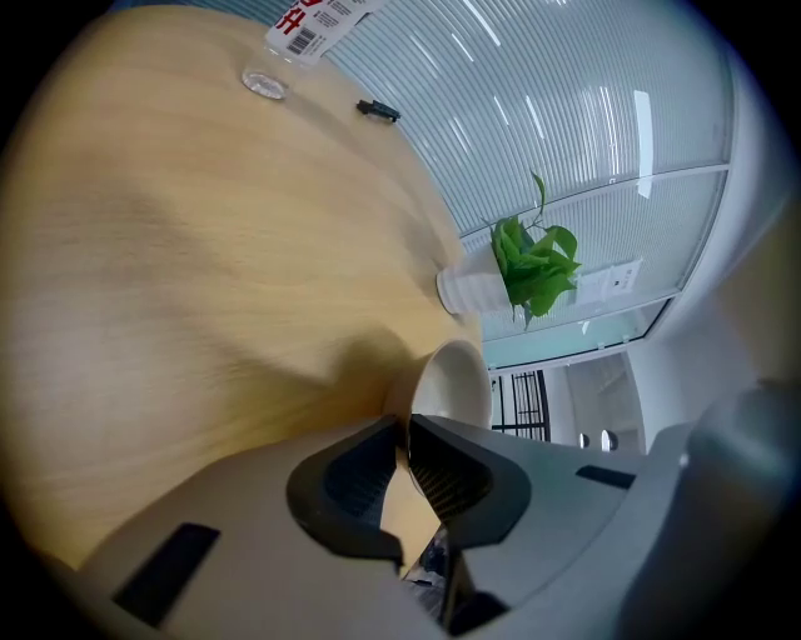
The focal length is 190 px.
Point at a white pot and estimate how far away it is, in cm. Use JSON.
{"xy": [471, 285], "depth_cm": 25.3}
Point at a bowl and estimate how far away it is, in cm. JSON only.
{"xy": [446, 383], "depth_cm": 15.5}
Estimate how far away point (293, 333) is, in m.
0.104
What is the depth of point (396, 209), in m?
0.252
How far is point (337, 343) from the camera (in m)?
0.127
